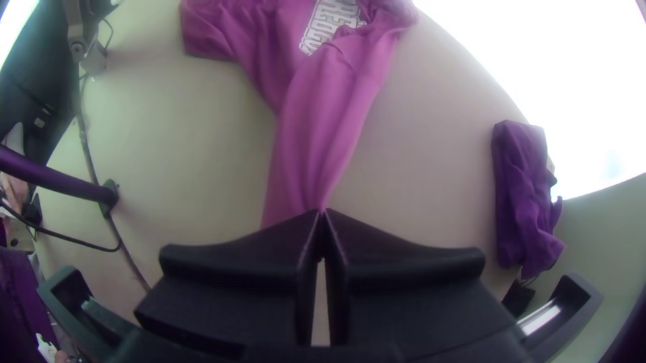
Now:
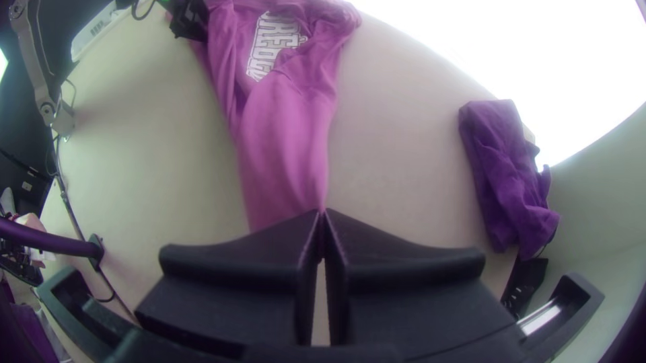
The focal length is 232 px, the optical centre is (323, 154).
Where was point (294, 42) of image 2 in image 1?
[352, 24]
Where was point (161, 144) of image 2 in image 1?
[201, 98]
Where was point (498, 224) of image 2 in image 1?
[510, 241]
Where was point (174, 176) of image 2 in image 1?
[212, 132]
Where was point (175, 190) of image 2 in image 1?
[210, 146]
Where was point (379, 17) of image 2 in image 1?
[434, 19]
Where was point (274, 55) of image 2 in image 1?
[333, 29]
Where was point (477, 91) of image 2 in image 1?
[513, 112]
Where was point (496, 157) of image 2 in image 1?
[520, 178]
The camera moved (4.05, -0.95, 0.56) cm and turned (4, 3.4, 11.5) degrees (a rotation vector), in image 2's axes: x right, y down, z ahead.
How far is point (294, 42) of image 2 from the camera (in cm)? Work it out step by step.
Same point in image 1: (352, 24)
Lens distortion: too large to triangulate
Depth by eye ≈ 40.5 cm
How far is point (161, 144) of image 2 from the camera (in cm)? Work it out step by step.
Same point in image 1: (201, 98)
Lens distortion: too large to triangulate
Depth by eye ≈ 30.3 cm
